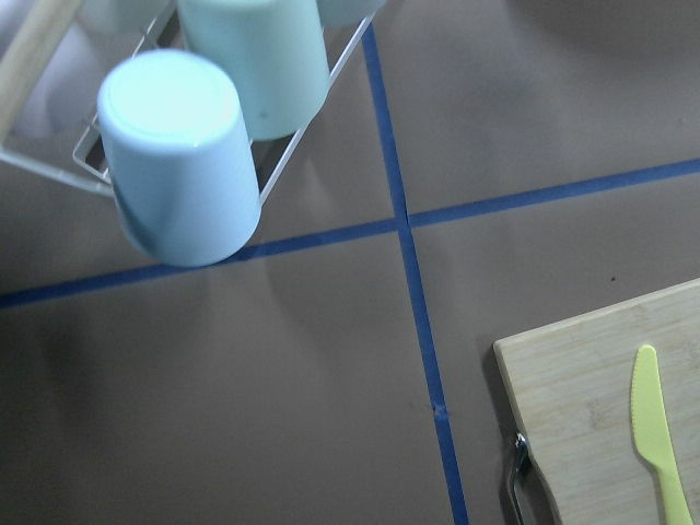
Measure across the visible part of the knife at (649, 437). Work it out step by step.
Actual size ≈ 2.4 cm
Edges: (634, 441), (668, 434)
Apparent size = √((668 − 634)² + (441 − 434)²) = 35 px
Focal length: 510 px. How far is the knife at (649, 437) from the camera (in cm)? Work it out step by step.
Depth = focal length × actual size ÷ apparent size = 510 × 2.4 ÷ 35 = 35.0 cm
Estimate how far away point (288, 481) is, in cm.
35.7
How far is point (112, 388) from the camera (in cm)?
36.2
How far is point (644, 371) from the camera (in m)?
0.34
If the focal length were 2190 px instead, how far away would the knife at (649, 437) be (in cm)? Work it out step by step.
Depth = focal length × actual size ÷ apparent size = 2190 × 2.4 ÷ 35 = 150.2 cm
